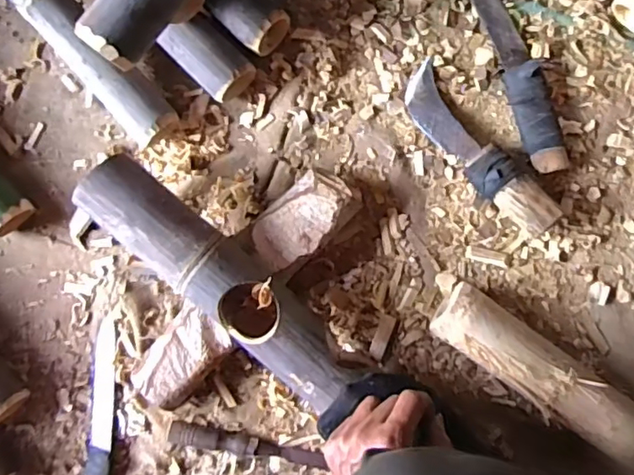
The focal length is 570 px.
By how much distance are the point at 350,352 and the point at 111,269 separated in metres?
0.314

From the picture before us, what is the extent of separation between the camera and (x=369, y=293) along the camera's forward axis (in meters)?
0.673

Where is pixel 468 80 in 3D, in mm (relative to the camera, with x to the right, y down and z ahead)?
(180, -186, 656)

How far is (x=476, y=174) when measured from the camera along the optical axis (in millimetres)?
626

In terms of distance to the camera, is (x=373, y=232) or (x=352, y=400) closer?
(x=352, y=400)

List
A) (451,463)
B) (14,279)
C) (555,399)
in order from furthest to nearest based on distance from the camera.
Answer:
(14,279)
(555,399)
(451,463)

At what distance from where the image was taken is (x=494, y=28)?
64.1cm

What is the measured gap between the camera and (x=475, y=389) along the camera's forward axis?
654 mm

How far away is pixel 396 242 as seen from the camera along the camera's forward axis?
2.205 feet

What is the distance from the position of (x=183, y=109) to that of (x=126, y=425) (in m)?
0.392

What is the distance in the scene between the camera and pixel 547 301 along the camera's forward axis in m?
0.650

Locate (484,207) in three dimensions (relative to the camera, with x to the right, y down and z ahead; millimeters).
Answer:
(195, -36, 654)

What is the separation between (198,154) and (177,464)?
374mm

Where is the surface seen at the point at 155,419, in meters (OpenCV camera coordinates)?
(-0.193, 0.217, 0.704)

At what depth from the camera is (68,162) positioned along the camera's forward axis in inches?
29.38

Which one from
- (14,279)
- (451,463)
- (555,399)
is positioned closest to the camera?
(451,463)

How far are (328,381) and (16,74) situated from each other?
57.0cm

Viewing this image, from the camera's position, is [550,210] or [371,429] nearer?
[371,429]

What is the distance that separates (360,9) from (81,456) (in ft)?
2.107

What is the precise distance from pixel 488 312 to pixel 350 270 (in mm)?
165

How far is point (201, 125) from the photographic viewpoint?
0.700 meters

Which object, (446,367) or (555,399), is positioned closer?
(555,399)

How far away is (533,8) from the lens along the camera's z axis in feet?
2.111
